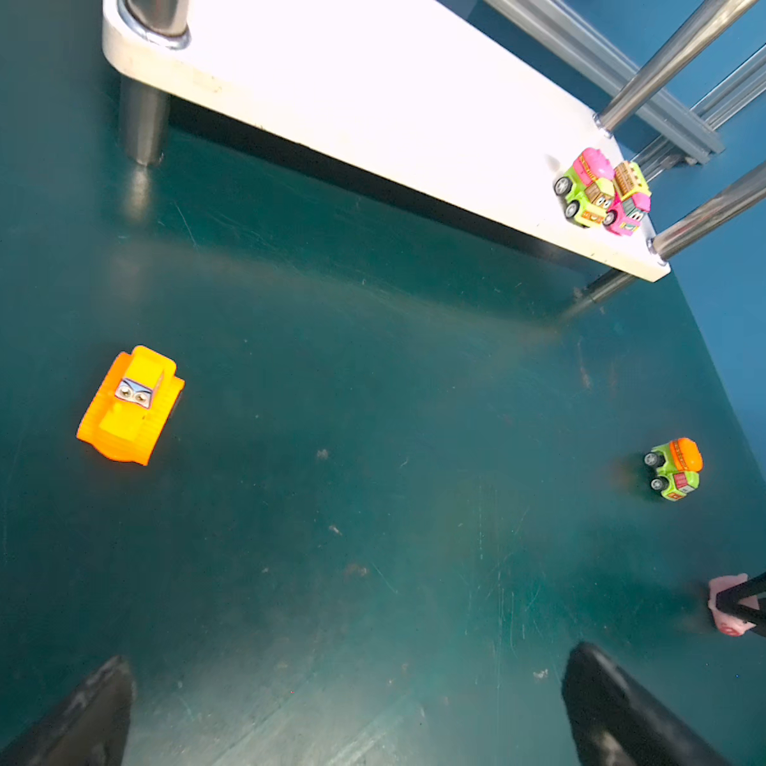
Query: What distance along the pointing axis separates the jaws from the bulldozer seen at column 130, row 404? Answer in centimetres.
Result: The bulldozer seen at column 130, row 404 is 9.6 cm ahead.
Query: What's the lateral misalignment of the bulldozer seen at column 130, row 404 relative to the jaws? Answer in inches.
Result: Approximately 3.3 in to the left.
